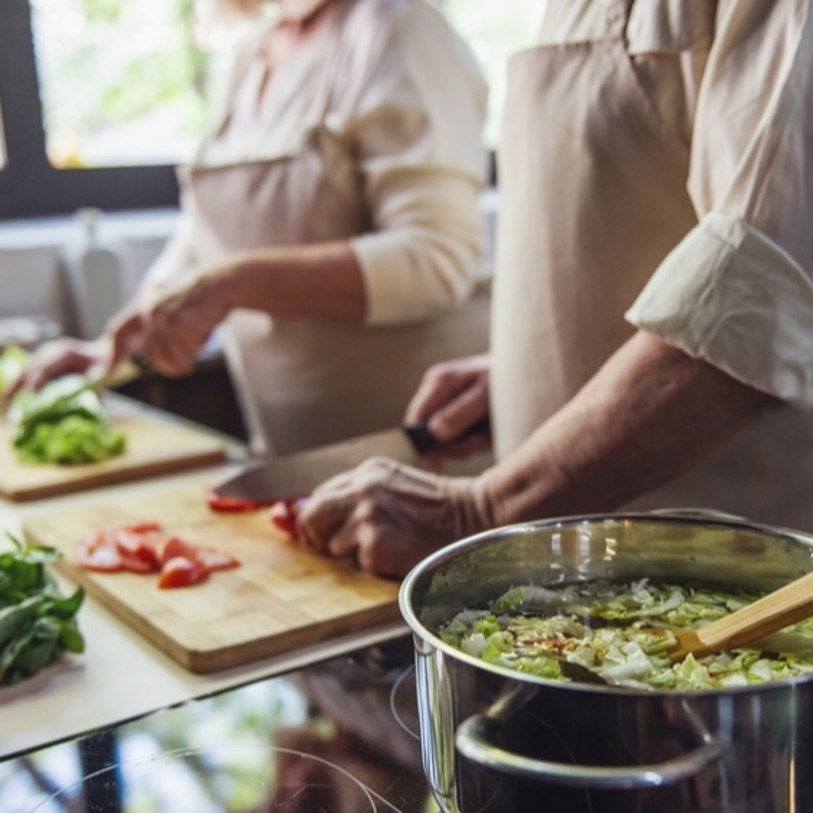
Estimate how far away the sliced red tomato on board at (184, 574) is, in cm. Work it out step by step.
Edges: (157, 577), (210, 571)
Real span ≈ 5.5 cm
Span in pixels = sqrt((210 - 157)^2 + (577 - 571)^2) = 53 px
Focal length ≈ 1140 px
Depth = focal length * real span / span in pixels = 1140 * 5.5 / 53 = 118.3 cm
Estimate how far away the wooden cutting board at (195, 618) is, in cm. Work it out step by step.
Edges: (24, 523), (399, 616)
Real span ≈ 38.1 cm
Span in pixels = sqrt((399 - 24)^2 + (616 - 523)^2) = 386 px
Depth = focal length * real span / span in pixels = 1140 * 38.1 / 386 = 112.5 cm
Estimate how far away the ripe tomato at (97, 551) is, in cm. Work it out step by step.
Edges: (71, 557), (122, 556)
Real span ≈ 5.7 cm
Span in pixels = sqrt((122 - 71)^2 + (557 - 556)^2) = 51 px
Depth = focal length * real span / span in pixels = 1140 * 5.7 / 51 = 127.4 cm
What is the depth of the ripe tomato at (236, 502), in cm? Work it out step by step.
Edges: (207, 494), (265, 506)
Real span ≈ 7.4 cm
Span in pixels = sqrt((265 - 207)^2 + (506 - 494)^2) = 59 px
Depth = focal length * real span / span in pixels = 1140 * 7.4 / 59 = 143.0 cm
